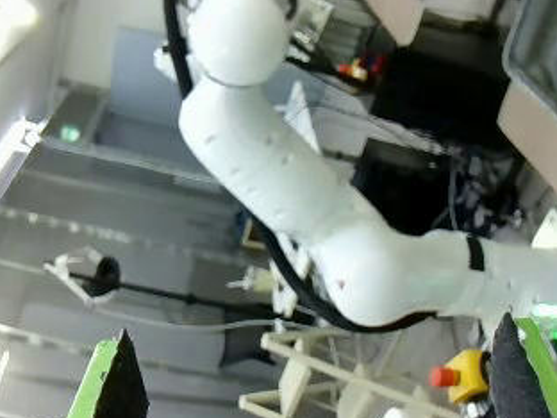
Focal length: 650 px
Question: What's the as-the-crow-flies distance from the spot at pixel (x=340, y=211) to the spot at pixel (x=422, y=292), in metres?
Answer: 0.15

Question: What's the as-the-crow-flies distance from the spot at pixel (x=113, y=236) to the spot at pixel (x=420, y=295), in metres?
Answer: 3.94

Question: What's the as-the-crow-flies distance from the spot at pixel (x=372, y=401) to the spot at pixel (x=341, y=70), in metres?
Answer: 1.28

